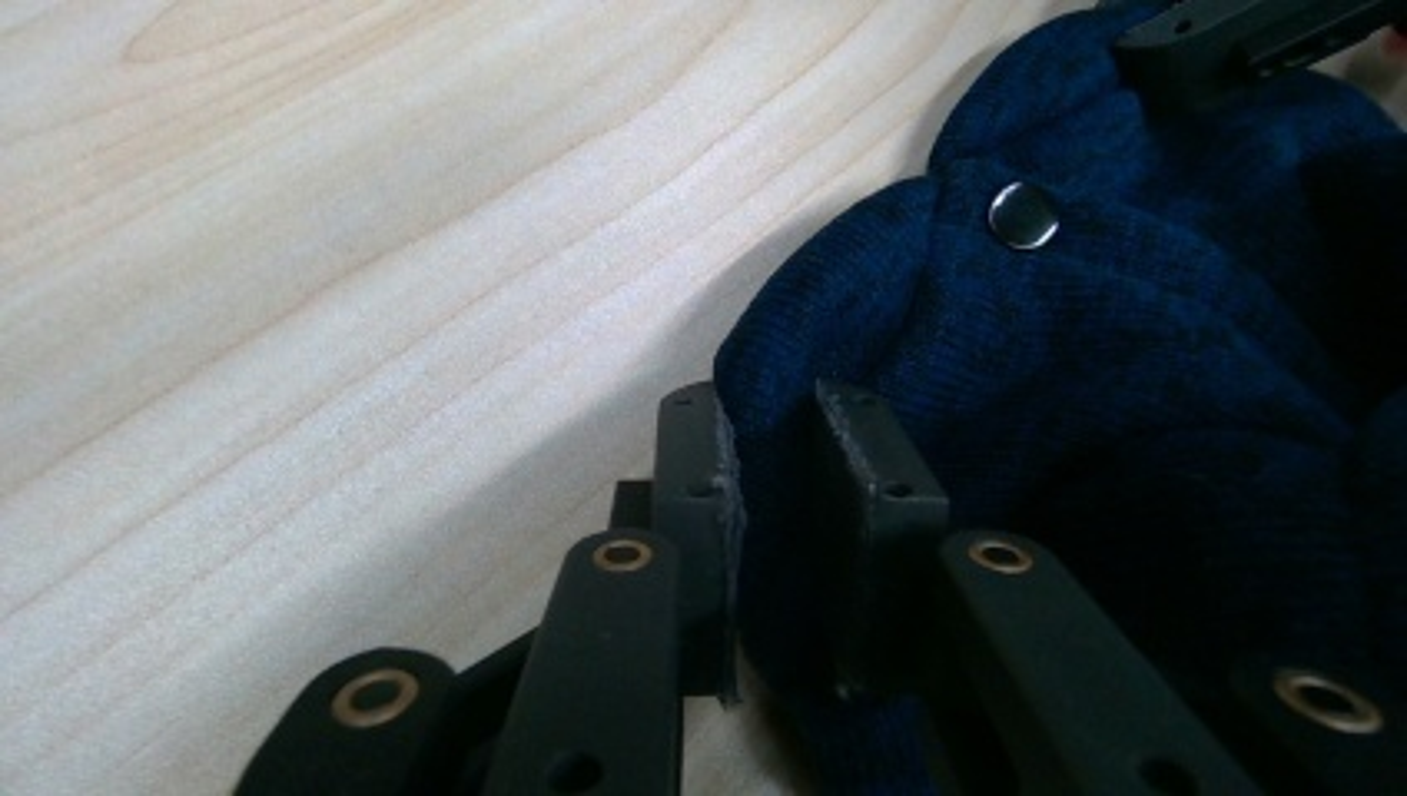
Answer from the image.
Operator: If a grasp were aimed at the exact centre of this view, on which side of the metal snap would the gripper close, left or right?
Robot: left
Operator: If the robot was trying to centre the garment @ x=1163, y=383, did its aim overshoot to the left?
Robot: yes
Operator: Which vertical edge of the frame is not the closest one to the metal snap, left or right?
Robot: left
